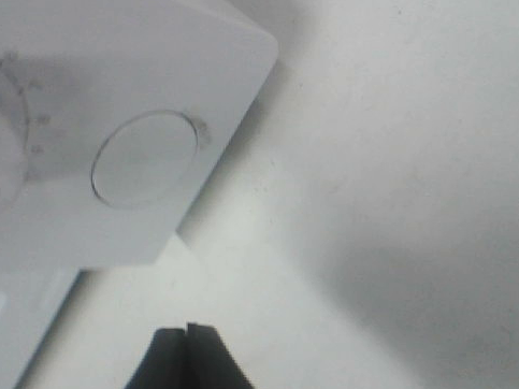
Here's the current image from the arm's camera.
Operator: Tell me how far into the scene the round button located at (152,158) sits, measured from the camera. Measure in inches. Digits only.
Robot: 6.1
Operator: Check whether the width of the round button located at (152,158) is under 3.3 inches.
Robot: yes
